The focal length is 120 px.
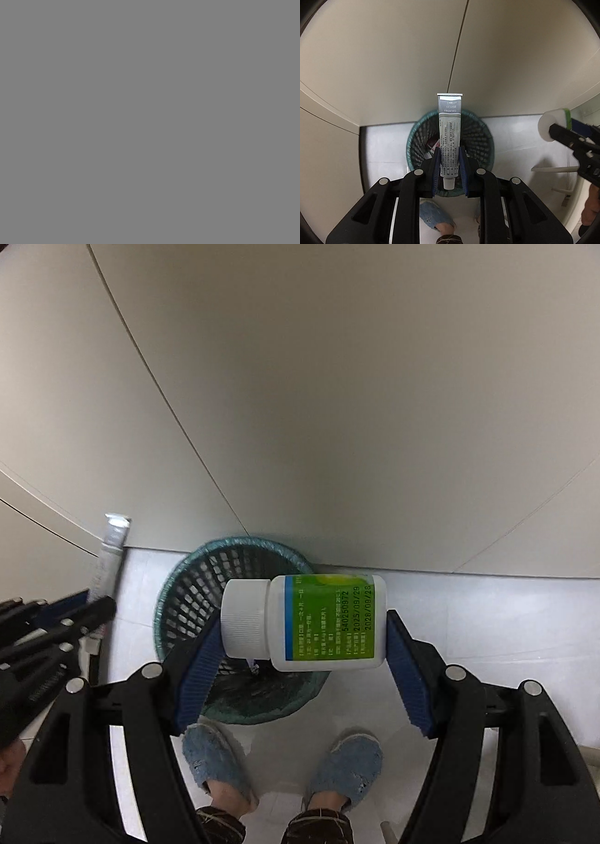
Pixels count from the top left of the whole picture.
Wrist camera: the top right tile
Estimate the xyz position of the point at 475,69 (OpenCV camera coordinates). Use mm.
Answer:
(54, -110, 216)

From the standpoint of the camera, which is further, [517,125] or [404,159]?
[517,125]

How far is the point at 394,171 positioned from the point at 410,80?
491 millimetres

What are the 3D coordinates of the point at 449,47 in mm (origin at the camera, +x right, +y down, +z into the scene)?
(1, -121, 156)

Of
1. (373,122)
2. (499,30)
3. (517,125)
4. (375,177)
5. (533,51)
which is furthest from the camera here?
(517,125)

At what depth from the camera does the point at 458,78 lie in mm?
242

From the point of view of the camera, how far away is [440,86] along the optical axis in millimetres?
265

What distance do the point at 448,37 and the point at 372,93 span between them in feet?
0.736

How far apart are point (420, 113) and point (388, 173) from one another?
0.381 meters

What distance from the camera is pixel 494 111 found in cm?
47.2

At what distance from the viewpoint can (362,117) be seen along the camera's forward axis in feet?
1.178

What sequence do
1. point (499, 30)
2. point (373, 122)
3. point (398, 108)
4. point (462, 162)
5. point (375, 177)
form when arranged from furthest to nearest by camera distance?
point (375, 177) → point (373, 122) → point (398, 108) → point (499, 30) → point (462, 162)

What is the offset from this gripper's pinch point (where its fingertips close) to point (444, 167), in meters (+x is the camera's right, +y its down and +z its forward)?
(-0.005, 0.015, -0.005)

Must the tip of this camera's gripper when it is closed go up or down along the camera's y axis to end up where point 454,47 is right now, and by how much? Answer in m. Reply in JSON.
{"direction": "up", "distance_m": 0.156}

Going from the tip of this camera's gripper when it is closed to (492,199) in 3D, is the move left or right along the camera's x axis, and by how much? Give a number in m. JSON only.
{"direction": "right", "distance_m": 0.024}

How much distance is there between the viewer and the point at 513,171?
23.25 inches

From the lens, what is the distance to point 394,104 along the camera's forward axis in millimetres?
318

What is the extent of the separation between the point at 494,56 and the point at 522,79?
0.130 metres

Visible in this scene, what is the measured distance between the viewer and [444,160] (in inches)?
4.92

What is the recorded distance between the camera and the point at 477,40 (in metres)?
0.143

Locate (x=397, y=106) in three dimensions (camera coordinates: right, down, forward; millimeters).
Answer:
(-161, -53, 338)

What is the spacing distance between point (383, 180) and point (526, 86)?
1.262 ft

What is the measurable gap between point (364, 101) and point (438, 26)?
11.11 inches

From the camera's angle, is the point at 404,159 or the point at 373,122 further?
the point at 404,159

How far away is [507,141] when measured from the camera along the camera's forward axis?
63.3cm

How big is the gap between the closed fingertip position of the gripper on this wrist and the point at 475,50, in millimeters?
168

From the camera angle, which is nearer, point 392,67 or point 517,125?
point 392,67
